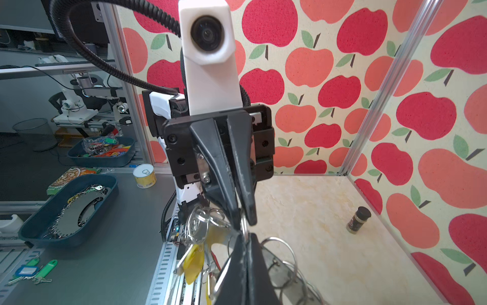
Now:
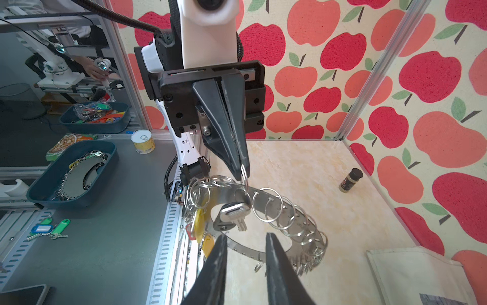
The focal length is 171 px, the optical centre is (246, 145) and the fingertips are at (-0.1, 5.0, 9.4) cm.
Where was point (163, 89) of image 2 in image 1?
[168, 129]
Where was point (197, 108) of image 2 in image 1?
[195, 152]
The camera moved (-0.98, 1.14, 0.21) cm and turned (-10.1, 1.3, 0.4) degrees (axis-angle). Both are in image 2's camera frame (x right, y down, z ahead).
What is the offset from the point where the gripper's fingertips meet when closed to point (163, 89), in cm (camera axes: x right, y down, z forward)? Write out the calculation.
Same point in image 1: (168, 129)
Lens distortion: small, but non-square pixels can throw off triangulation
Depth: about 14.0 cm
Right of the camera: about -6.8 cm
Down from the camera: about -4.3 cm
From the fingertips = (right, down, depth) - fingertips = (-6.8, -4.3, 14.0) - (-0.1, 5.0, 9.4) = (-6.7, -9.3, 4.6) cm
Between the fingers? no
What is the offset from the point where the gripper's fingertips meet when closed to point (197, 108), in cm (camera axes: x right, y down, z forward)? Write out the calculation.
Same point in image 1: (195, 152)
Lens distortion: small, but non-square pixels can throw off triangulation
Depth: about 15.5 cm
Right of the camera: about -4.4 cm
Down from the camera: about -3.1 cm
From the fingertips = (right, down, depth) - fingertips = (-4.4, -3.1, 15.5) - (-0.1, 5.0, 9.4) = (-4.3, -8.1, 6.1) cm
Between the fingers? no
